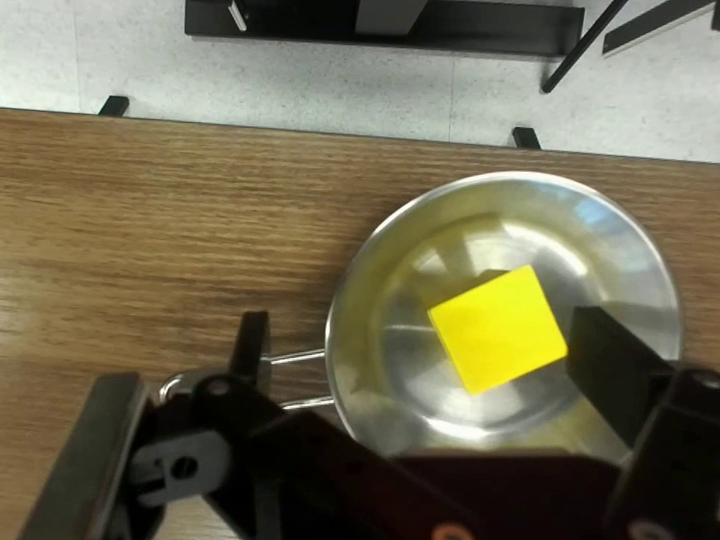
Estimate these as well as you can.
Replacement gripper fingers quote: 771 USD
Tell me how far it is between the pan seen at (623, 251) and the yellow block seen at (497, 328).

6.2 cm

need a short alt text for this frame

Gripper above block in metal pan

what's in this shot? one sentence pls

A robot gripper is over a shiny metal pan with a yellow block inside, on a wood-grain table.

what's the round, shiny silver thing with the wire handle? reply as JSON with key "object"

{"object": "metal pan"}

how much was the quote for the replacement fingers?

771 USD

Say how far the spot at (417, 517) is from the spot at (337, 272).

16.4 cm

